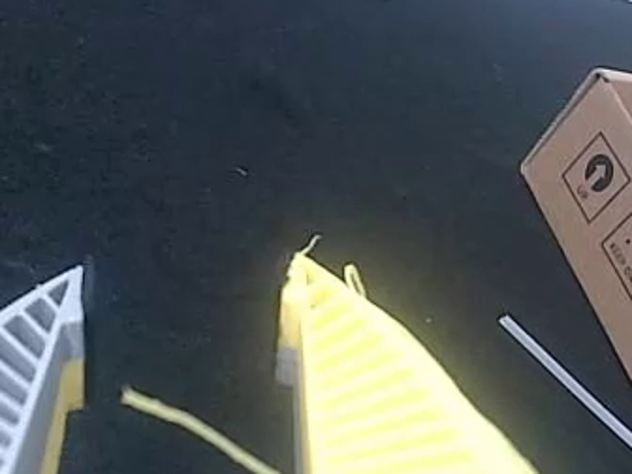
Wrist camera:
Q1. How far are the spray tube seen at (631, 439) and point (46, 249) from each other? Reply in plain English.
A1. 7.2 inches

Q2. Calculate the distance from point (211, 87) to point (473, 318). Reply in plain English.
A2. roughly 4.9 inches

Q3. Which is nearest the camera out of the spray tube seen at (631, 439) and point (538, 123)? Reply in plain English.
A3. The nearer one is the spray tube seen at (631, 439).

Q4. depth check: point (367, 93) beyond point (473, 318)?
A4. yes

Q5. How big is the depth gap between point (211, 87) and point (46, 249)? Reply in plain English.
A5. Roughly 3.1 inches.

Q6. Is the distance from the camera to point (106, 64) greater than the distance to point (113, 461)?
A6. yes

